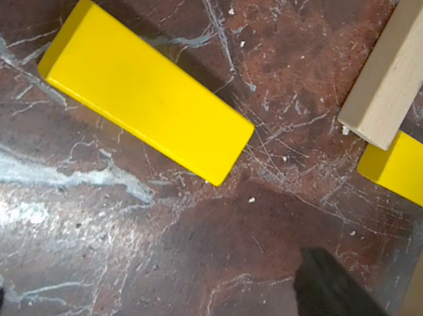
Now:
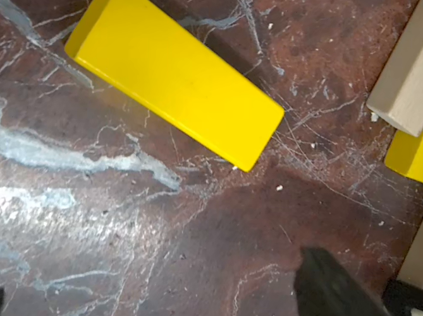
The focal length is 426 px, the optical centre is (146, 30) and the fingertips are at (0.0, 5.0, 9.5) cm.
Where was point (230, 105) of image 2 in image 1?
[201, 122]
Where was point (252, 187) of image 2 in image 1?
[225, 199]
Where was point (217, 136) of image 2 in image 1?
[189, 153]
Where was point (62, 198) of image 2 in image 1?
[36, 213]
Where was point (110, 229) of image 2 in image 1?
[84, 242]
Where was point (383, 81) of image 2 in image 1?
[353, 97]
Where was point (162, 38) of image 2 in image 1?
[133, 59]
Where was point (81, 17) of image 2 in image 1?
[54, 38]
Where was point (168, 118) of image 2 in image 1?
[140, 136]
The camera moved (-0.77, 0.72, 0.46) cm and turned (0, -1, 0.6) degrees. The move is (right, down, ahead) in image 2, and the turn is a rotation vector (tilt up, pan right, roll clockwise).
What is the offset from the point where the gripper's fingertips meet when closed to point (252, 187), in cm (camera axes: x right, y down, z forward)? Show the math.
Same point in image 1: (225, 199)
Lens distortion: small
With the camera's turn undone = (225, 199) rotated by (0, 1, -0.6) degrees = (234, 199)
Parallax in x = 234 - 252 = -18 px
Pixels from centre = 234 - 146 = 88 px
Depth = (focal length * move right - pixels from centre * move ahead) / parallax = (426 * (-0.77) - 88 * 0.46) / (-18) = (-328.02 - 40.48) / (-18) = -368.5 / (-18) = 20.5 cm
Right of the camera: about 5.1 cm
Down from the camera: about 7.0 cm
Offset = (right, down, depth) - fingertips = (5.1, 7.0, 20.5) - (0.0, 5.0, 9.5) = (5.1, 2.0, 11.0) cm
Is that point where the fingertips would close? no
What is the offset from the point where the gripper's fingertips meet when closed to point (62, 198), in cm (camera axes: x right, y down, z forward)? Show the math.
Same point in image 1: (36, 213)
Lens distortion: small, but non-square pixels can throw off triangulation
Estimated depth: about 16.3 cm
Right of the camera: about -3.2 cm
Down from the camera: about 6.1 cm
Offset = (right, down, depth) - fingertips = (-3.2, 6.1, 16.3) - (0.0, 5.0, 9.5) = (-3.2, 1.1, 6.8) cm
Is that point where the fingertips would close? no
